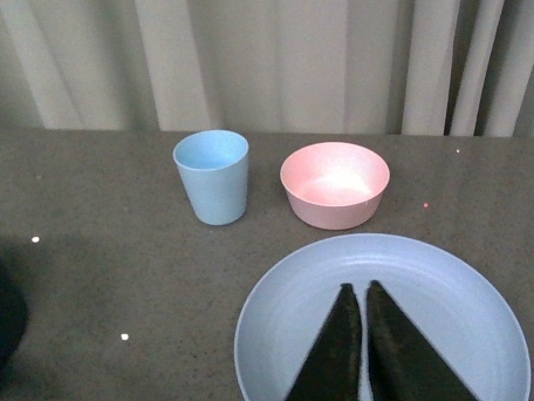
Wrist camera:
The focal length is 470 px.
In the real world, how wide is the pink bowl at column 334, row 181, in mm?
111 millimeters
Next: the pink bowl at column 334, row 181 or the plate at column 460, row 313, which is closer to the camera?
The plate
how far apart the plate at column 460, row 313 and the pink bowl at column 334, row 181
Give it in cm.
22.2 centimeters
